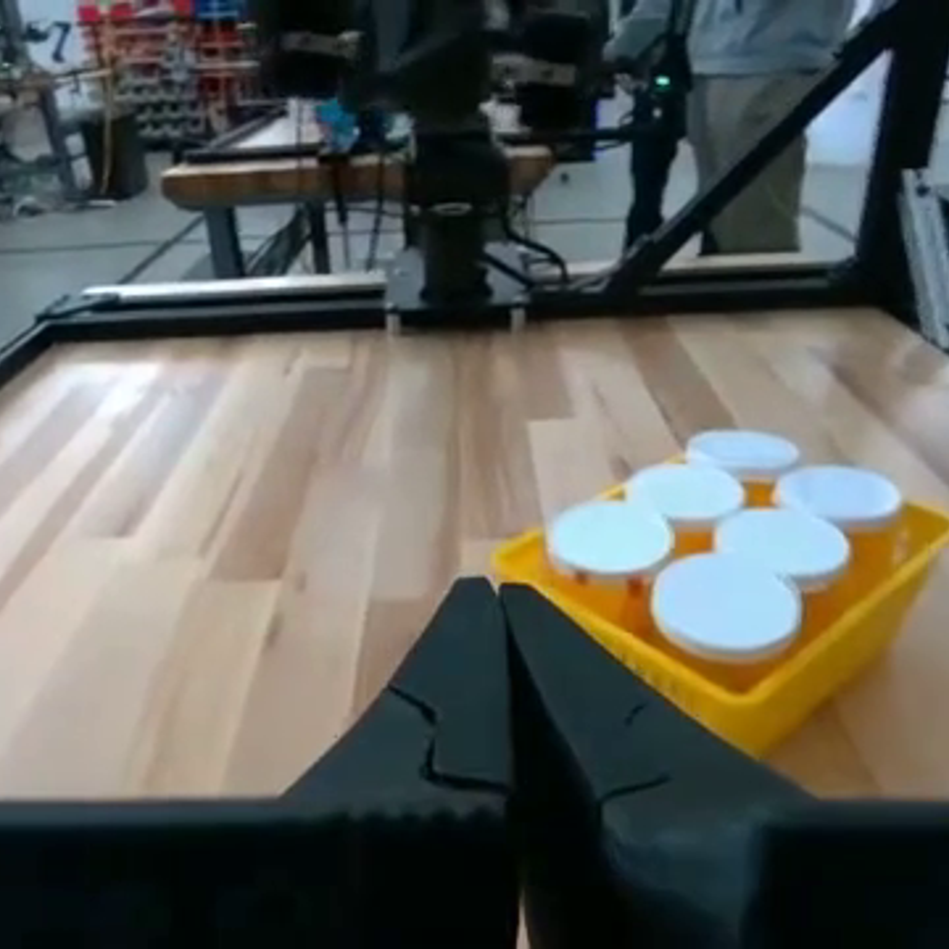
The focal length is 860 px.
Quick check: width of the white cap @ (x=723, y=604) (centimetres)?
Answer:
Something like 4.6 centimetres.
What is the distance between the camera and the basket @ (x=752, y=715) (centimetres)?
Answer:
The depth is 26.7 centimetres.
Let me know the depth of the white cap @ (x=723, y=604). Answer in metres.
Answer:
Looks like 0.272 metres.
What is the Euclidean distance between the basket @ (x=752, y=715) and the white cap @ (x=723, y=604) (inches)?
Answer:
roughly 1.4 inches
